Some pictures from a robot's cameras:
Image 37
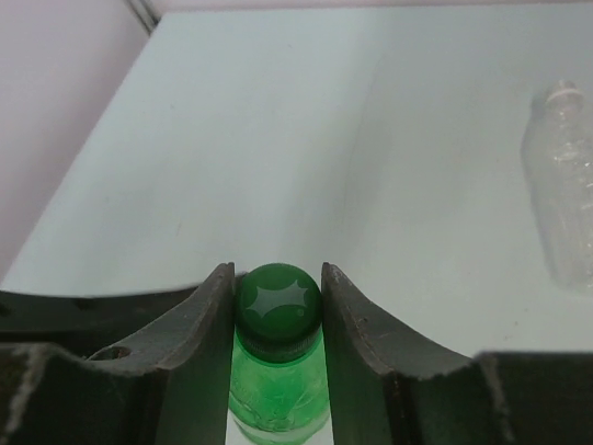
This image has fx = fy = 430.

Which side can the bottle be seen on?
right

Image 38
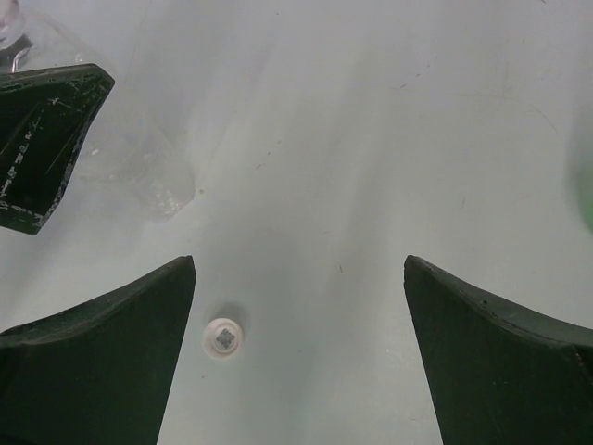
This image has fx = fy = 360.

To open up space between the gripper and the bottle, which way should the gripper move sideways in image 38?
right

